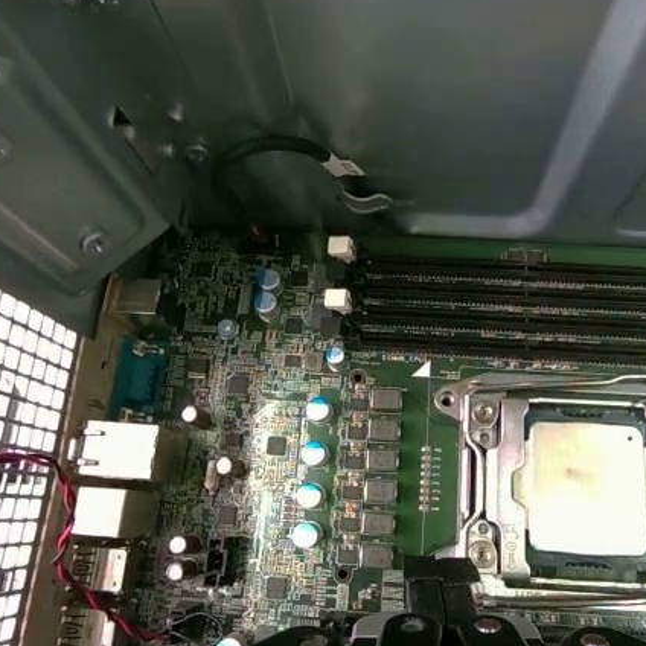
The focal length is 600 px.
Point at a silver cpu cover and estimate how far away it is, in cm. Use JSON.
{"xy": [584, 491], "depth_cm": 19.7}
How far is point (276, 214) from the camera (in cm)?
22.3
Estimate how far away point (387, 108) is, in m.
0.17
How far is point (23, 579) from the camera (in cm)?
16.4
